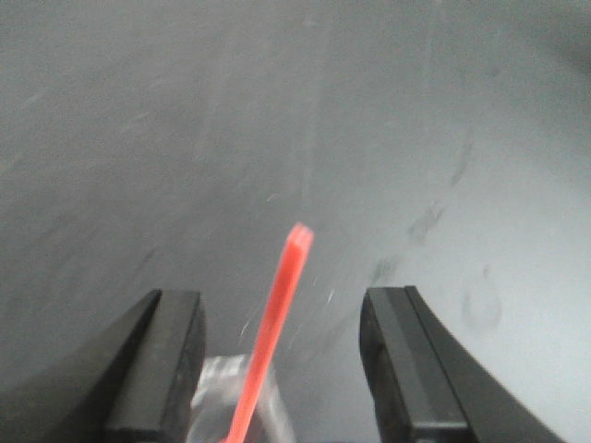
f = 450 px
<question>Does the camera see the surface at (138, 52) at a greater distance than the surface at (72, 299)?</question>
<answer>Yep.</answer>
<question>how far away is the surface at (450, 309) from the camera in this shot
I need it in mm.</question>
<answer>221 mm.</answer>
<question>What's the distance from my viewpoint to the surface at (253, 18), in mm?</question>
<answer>307 mm.</answer>
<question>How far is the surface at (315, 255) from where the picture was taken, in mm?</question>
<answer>236 mm.</answer>
